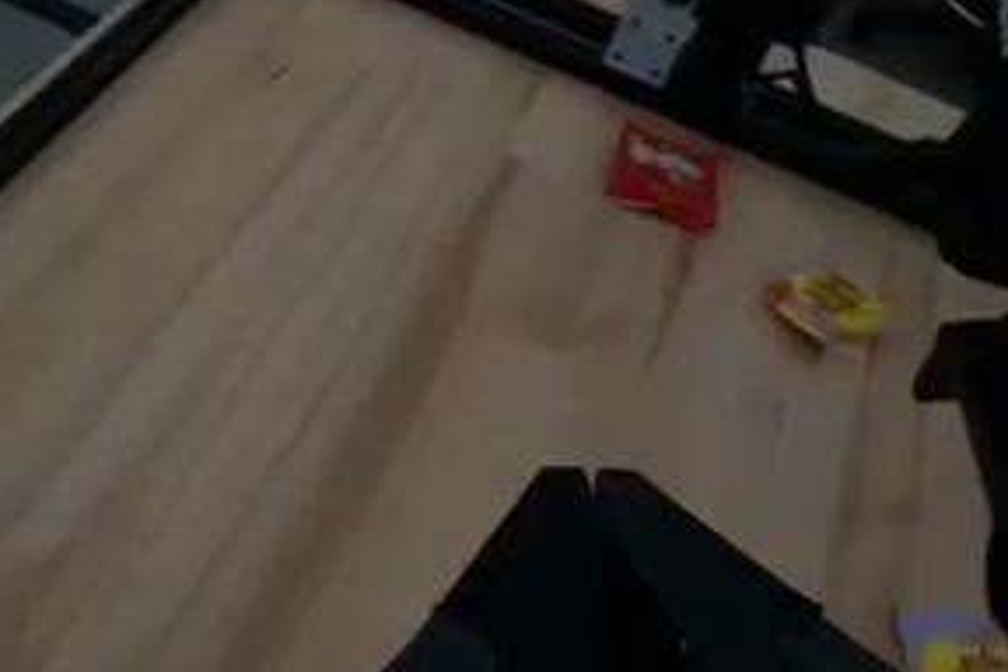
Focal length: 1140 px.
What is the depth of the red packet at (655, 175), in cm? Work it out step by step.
Real span ≈ 7.8 cm
Edge pixels: (614, 159), (715, 198)
Span in pixels = √((715 − 614)² + (198 − 159)²) = 108 px
Distance from the camera = focal length × real span / span in pixels = 1140 × 7.8 / 108 = 82.3 cm
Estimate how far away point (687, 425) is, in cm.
68.1
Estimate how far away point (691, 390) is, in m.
0.699
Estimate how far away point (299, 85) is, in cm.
78.3
